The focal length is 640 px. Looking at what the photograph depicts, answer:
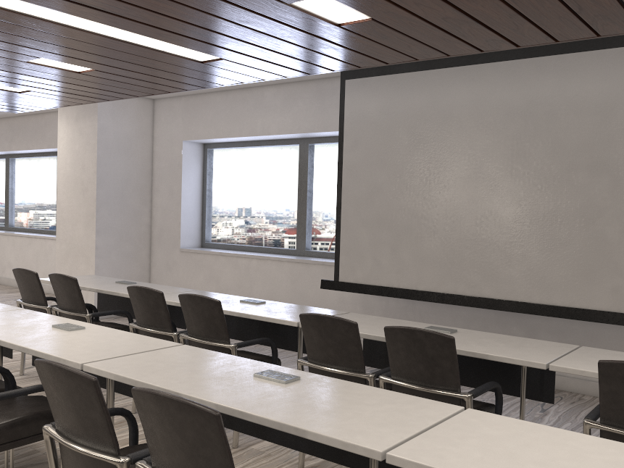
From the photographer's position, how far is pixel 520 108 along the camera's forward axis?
5.09 meters

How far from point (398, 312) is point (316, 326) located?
127 inches

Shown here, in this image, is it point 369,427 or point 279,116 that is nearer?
point 369,427

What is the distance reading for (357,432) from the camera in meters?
2.03

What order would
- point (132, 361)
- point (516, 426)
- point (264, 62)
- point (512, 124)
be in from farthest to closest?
point (512, 124) → point (264, 62) → point (132, 361) → point (516, 426)

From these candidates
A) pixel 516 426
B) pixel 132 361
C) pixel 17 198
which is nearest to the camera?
pixel 516 426

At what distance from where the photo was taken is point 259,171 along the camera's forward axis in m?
8.22

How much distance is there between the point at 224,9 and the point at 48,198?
357 inches

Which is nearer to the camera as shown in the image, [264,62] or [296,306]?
[264,62]

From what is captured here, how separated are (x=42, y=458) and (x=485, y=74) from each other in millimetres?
4250

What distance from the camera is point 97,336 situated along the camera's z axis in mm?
3375

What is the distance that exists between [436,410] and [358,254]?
3791mm

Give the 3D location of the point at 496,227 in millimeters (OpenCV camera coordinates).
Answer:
(1503, -50, 5217)

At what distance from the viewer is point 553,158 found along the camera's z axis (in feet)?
16.2

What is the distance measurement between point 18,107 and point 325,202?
3.49 m

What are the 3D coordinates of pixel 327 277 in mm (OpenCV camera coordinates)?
(175, 481, 7051)

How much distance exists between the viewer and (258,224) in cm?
824

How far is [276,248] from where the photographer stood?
8002 mm

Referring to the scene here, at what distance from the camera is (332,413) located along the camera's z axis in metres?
2.21

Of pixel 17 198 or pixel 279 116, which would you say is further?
pixel 17 198

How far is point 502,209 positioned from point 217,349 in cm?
260

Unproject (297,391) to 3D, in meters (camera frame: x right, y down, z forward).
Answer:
(-0.06, 0.60, 2.46)

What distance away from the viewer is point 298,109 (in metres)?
7.27
